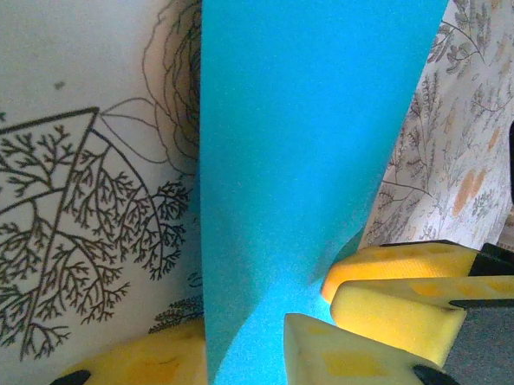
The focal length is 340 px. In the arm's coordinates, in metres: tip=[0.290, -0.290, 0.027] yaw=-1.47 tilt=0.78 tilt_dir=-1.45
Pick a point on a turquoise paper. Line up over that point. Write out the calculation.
Turquoise paper: at (309, 81)
Going straight down, the gripper lands at: (236, 320)
Offset right in the image ≈ 0.025 m
Offset up in the image ≈ 0.063 m
Image right, in the arm's axes = (cos(yaw), sin(yaw)) = (cos(-1.47), sin(-1.47)) = (0.101, -0.995)
Image up, in the arm's axes = (-sin(yaw), cos(yaw)) = (0.995, 0.101)
Move = offset right × image right + offset up × image up = 0.025 × (0.101, -0.995) + 0.063 × (0.995, 0.101) = (0.065, -0.019) m
New position = tip + move = (0.290, -0.290) + (0.065, -0.019) = (0.355, -0.309) m
Length of the move = √(0.065² + (-0.019)²) = 0.068 m
Lined up before the move (within 0.02 m)? 0.068 ≥ 0.02, so no
